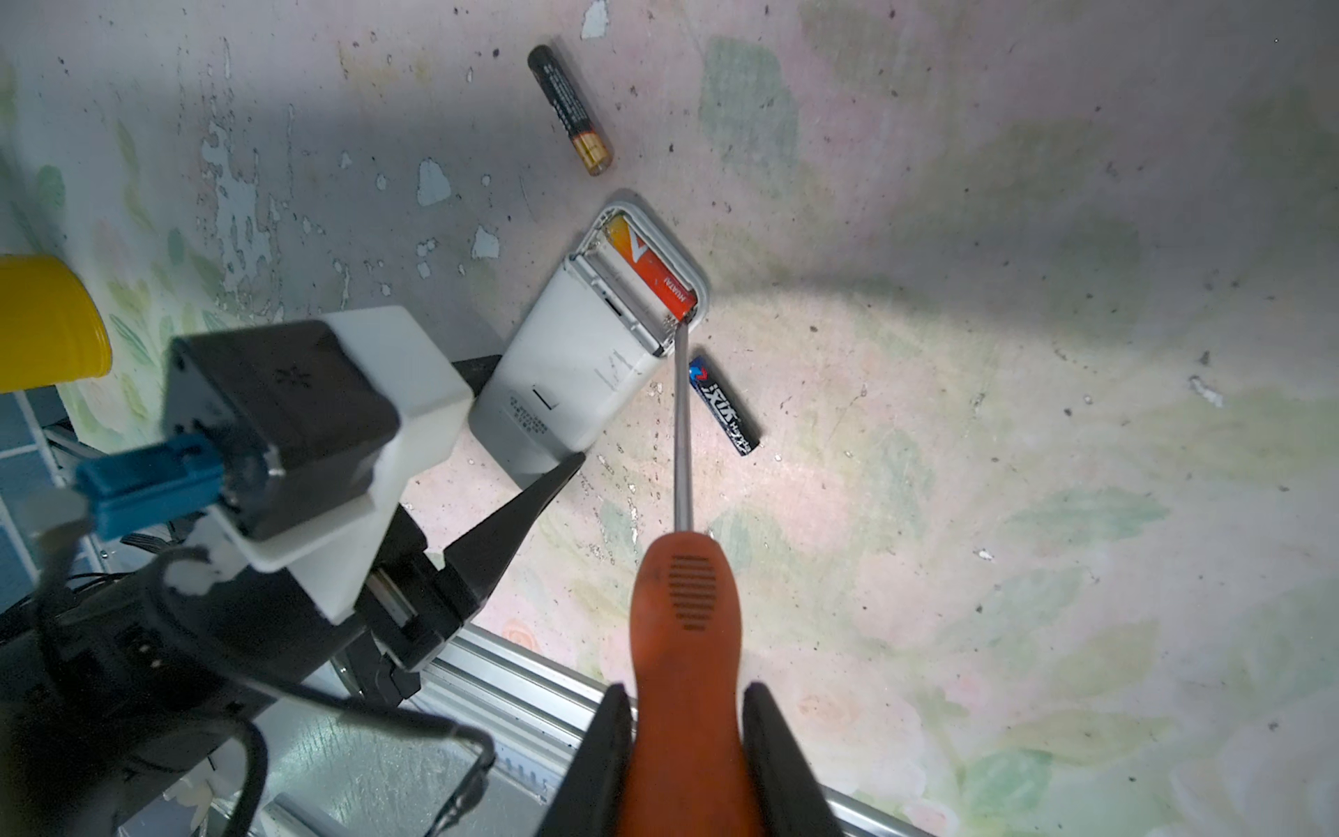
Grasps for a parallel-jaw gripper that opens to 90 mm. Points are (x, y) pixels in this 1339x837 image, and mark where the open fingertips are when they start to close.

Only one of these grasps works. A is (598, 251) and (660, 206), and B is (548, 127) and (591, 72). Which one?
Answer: B

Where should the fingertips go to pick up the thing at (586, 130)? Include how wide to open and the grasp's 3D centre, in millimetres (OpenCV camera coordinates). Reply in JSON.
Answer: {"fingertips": [[548, 142], [605, 81]], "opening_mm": 32, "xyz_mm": [-40, -117, 180]}

